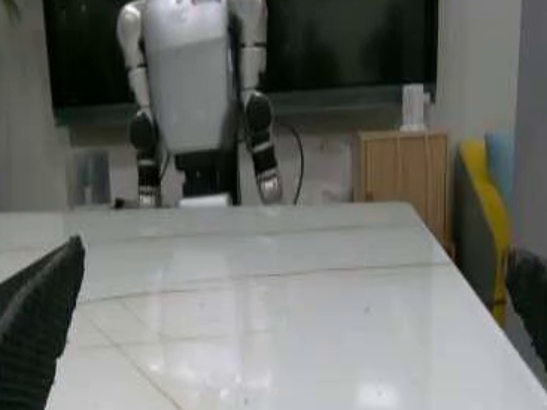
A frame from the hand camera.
[request] The surface at (508, 380) and the surface at (342, 178): distance?
[reply] Approximately 7.1 feet
[request] How far do you reckon the surface at (434, 136) is from the surface at (191, 200)?
[reply] Approximately 4.7 feet
[request] At what distance from the camera does the surface at (51, 121) appear?
[reply] Approximately 8.8 feet
[request] From the camera, how far is the surface at (434, 136)?
[reply] Approximately 7.2 feet
[request] From the camera's point of view, which is nearer: the surface at (508, 380) or the surface at (342, 178)?
[reply] The surface at (508, 380)
